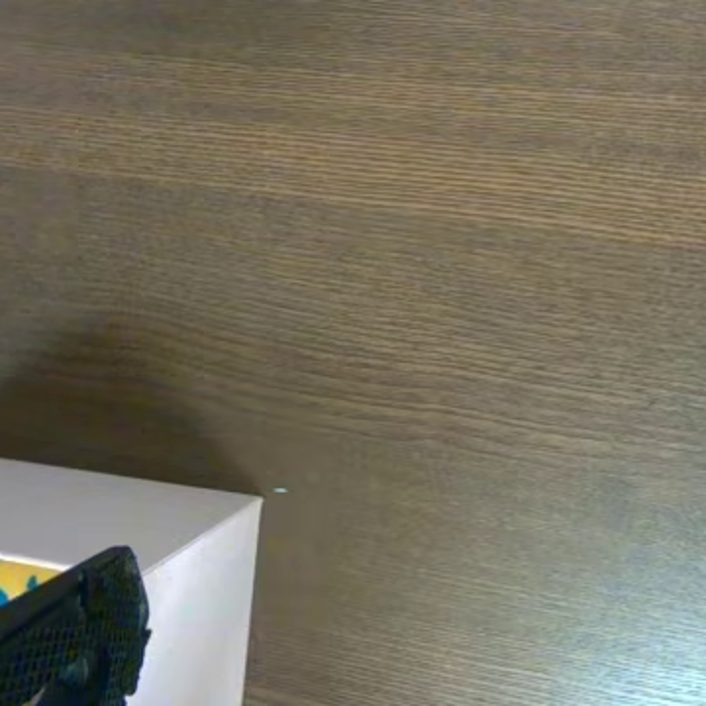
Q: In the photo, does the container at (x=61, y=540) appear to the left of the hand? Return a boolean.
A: true
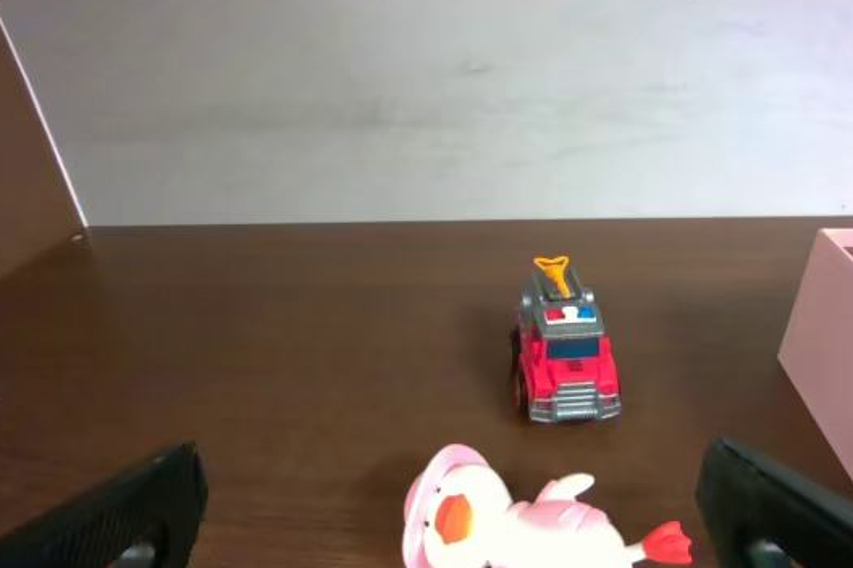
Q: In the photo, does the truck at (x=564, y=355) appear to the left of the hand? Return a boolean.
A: false
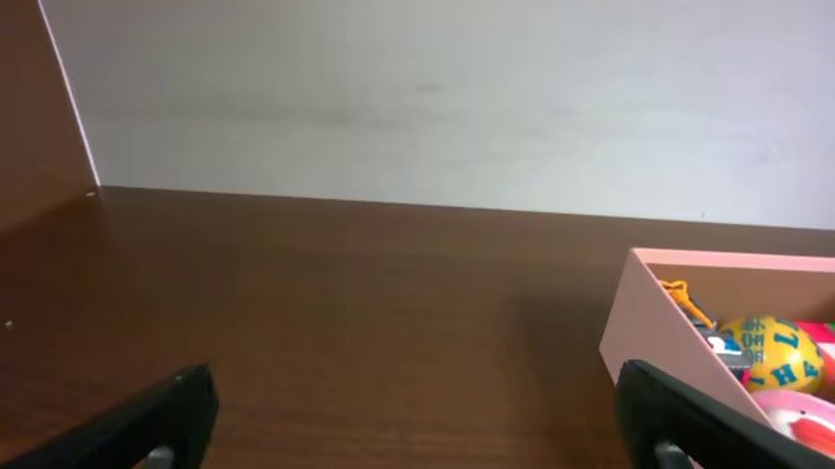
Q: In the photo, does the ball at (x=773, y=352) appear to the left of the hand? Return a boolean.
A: false
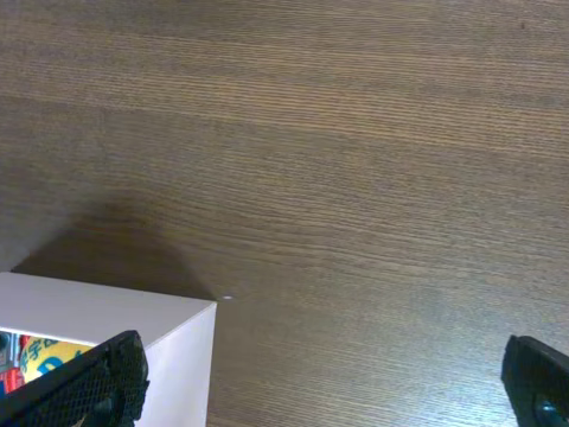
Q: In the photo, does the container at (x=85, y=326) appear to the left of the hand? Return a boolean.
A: true
